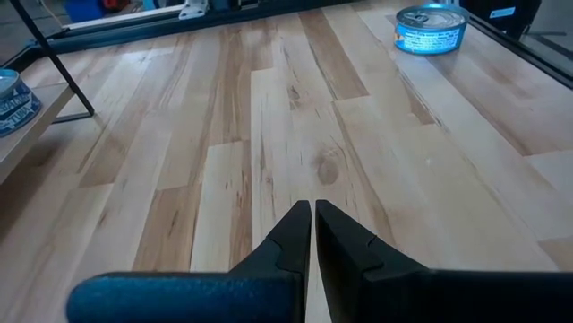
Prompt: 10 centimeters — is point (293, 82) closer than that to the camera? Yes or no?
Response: no

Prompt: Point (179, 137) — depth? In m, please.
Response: The distance from the camera to point (179, 137) is 0.308 meters.

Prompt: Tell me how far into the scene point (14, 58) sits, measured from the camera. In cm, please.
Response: The camera sees point (14, 58) at a depth of 50.3 centimeters.

